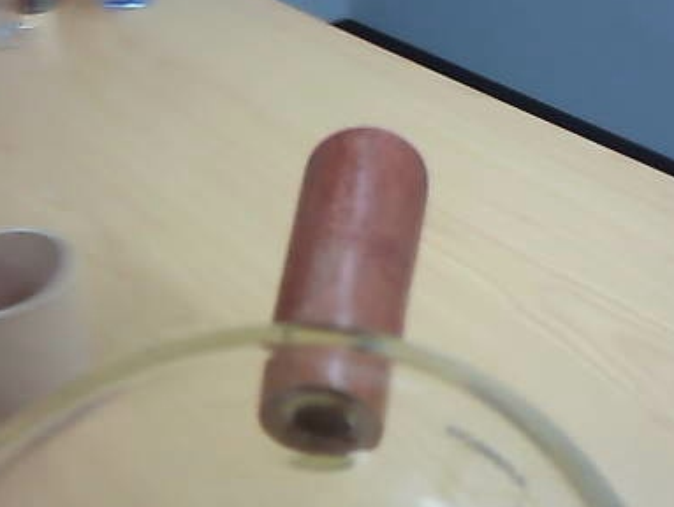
Range to the point at (512, 340)? Use a full sentence.
=> From where the picture was taken, the point at (512, 340) is about 49.8 centimeters away.
The point at (460, 16) is less than 600 centimeters from camera, true? Return a boolean.
=> True
Tell me how far into the scene the point at (590, 349) sits, measured from the camera. Use a full sentence.
=> From the lens, the point at (590, 349) is about 48.8 centimeters away.
The point at (565, 13) is how far from the camera? Use a full sentence.
=> From where the picture was taken, the point at (565, 13) is about 197.0 centimeters away.
Kindly provide the distance between the point at (565, 13) and the point at (143, 286). Use a full sentence.
=> Measured point to point, the point at (565, 13) and the point at (143, 286) are 169.3 centimeters apart.
Need the farther of the point at (551, 2) and the point at (143, 286) from the camera. Use a full sentence.
=> Of the point at (551, 2) and the point at (143, 286), the camera is farther from the point at (551, 2).
